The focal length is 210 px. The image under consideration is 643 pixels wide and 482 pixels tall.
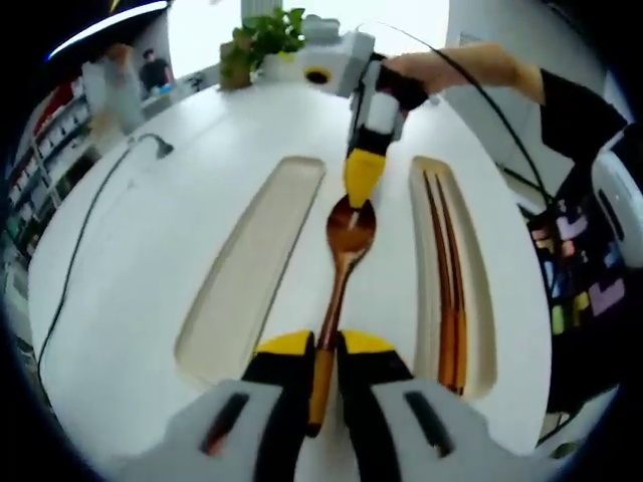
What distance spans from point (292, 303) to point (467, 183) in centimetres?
26.2

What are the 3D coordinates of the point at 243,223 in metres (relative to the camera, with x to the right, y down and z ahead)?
(-0.075, -0.014, 0.176)

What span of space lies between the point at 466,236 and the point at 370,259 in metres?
0.105

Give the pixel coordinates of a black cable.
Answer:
[85, 226]

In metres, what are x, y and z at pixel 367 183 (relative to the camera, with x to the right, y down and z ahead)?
(0.031, -0.044, 0.159)

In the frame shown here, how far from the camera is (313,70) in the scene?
149 millimetres

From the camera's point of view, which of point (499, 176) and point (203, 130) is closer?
point (499, 176)

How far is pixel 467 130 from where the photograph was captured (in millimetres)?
398

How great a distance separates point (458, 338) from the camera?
11.1cm

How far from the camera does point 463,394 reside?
8.7 cm

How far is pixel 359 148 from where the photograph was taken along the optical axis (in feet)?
0.489

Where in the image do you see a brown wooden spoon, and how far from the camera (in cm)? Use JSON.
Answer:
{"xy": [344, 241], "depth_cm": 15.6}

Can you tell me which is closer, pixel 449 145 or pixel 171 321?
pixel 171 321

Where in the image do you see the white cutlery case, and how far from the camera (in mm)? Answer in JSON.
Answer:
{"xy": [251, 266], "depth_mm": 149}

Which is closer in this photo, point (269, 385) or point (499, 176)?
point (269, 385)

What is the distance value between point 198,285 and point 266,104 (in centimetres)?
46.2

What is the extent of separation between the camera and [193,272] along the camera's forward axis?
0.143 meters

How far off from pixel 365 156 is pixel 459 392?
7.14 inches

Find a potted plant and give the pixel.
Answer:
(263, 32)

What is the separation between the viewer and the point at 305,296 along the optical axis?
13.6 centimetres

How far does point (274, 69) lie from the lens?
1.981 ft
